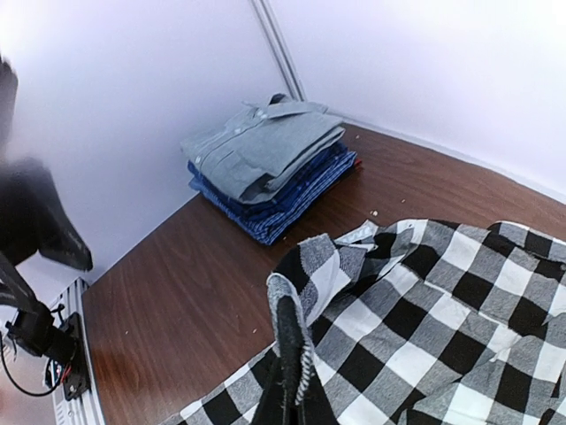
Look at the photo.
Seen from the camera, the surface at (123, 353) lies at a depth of 40.3 cm.
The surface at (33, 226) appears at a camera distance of 15.2 cm.
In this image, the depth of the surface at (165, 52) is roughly 53.1 cm.
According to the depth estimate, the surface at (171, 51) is 53.8 cm from the camera.
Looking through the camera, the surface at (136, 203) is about 61.5 cm away.
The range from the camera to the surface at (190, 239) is 54.3 cm.
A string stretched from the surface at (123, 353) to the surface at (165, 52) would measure 57.8 cm.
